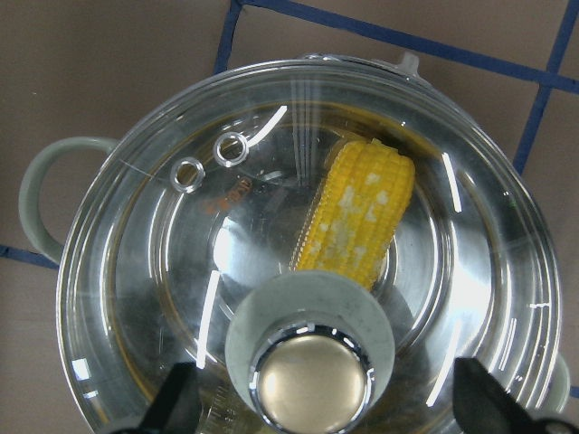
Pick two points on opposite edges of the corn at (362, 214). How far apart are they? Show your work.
Real size: about 4.6 cm
Opposite edges: (320, 197), (394, 228)
Size in the image = sqrt((394 - 320)^2 + (228 - 197)^2) = 80 px
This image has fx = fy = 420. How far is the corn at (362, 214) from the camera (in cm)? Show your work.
Distance = focal length * real size / size in the image = 420 * 4.6 / 80 = 24.1 cm
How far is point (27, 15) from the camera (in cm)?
31.4
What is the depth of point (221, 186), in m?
0.29
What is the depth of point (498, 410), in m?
0.11
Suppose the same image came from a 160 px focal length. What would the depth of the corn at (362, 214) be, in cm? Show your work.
Distance = focal length * real size / size in the image = 160 * 4.6 / 80 = 9.2 cm
